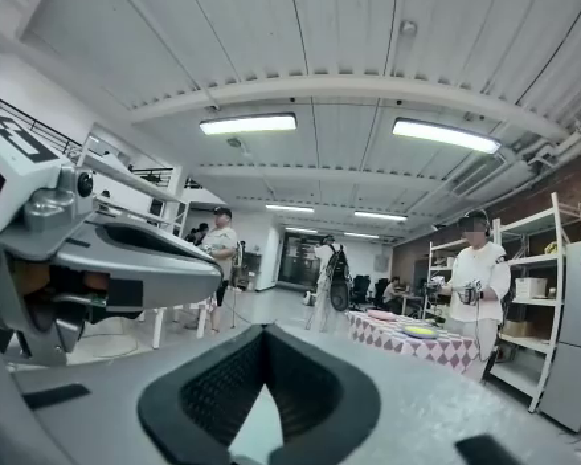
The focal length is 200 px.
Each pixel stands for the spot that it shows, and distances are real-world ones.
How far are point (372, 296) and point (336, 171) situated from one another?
13.172 feet

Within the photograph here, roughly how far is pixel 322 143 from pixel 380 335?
2.704 metres

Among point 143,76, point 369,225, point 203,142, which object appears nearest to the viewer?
point 143,76

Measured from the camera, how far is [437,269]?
3580 mm

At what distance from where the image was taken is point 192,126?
2.733 m

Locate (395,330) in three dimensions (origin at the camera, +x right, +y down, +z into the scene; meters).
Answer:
(0.680, 0.621, 1.160)

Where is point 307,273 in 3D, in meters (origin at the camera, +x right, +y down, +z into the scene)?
(0.493, 1.151, 5.576)

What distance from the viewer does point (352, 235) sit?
5644 mm

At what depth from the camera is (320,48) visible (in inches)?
55.56

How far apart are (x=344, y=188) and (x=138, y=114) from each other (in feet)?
13.648

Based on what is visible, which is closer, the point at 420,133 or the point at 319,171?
the point at 420,133

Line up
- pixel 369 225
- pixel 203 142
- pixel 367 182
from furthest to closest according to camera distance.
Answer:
pixel 369 225
pixel 367 182
pixel 203 142

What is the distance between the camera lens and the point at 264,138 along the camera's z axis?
298.5 cm

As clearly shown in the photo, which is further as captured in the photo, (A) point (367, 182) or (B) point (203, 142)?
(A) point (367, 182)

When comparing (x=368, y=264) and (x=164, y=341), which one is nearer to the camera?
(x=164, y=341)

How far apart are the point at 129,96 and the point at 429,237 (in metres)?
6.933

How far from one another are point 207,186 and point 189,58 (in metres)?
3.620

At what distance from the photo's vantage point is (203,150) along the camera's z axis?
11.517ft

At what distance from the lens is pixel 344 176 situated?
3718 millimetres

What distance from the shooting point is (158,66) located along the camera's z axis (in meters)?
1.569

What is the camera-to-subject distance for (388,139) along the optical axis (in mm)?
2569

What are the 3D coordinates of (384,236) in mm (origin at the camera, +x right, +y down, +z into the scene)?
(2652, 117, 5470)

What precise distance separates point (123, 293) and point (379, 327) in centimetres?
143.1
